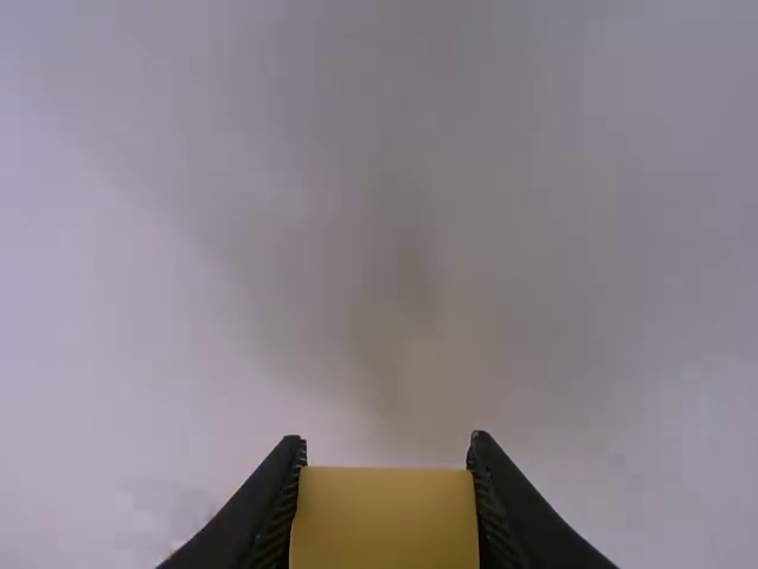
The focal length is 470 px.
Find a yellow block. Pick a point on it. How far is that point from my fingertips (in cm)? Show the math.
Where the fingertips would meet: at (383, 460), depth: about 9.5 cm
Yellow block: at (367, 518), depth: about 8.0 cm
Ahead = object depth - fingertip depth = 8.0 - 9.5 = -1.5 cm
Right of the fingertips: about -0.3 cm
Down from the fingertips: about 0.5 cm
Distance = sqrt(ahead^2 + right^2 + down^2) = sqrt((-1.5)^2 + (-0.3)^2 + 0.5^2) = 1.6 cm
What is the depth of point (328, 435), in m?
0.139
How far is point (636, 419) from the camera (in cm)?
10.9
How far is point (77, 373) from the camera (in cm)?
15.4
